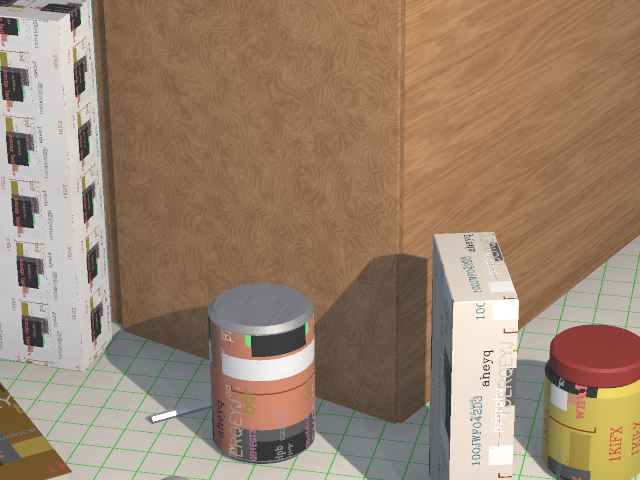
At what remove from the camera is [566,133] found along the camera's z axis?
1.526 meters

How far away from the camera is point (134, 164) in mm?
1471

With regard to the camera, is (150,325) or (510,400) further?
(150,325)

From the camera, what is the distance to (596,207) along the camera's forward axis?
1.608 meters

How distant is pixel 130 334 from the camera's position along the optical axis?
1.541 metres

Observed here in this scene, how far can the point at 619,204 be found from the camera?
5.401 feet

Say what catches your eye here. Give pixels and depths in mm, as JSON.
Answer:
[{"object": "can", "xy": [262, 372], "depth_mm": 1328}, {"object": "box", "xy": [472, 359], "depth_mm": 1200}]

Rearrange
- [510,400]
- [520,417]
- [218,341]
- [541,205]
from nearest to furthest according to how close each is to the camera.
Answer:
[510,400] < [218,341] < [520,417] < [541,205]

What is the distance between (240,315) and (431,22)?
24.0cm

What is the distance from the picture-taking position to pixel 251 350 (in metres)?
1.321

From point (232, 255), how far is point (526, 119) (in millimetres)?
245

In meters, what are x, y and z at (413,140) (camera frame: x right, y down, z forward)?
(0.064, -0.068, 1.327)

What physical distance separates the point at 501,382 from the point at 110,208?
1.395ft

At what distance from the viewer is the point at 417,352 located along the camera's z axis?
140.6 cm

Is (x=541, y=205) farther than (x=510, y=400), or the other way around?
(x=541, y=205)

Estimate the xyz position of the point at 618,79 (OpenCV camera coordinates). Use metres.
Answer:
(0.245, -0.132, 1.583)

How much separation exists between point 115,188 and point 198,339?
13.4 cm

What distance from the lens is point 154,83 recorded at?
4.684 feet
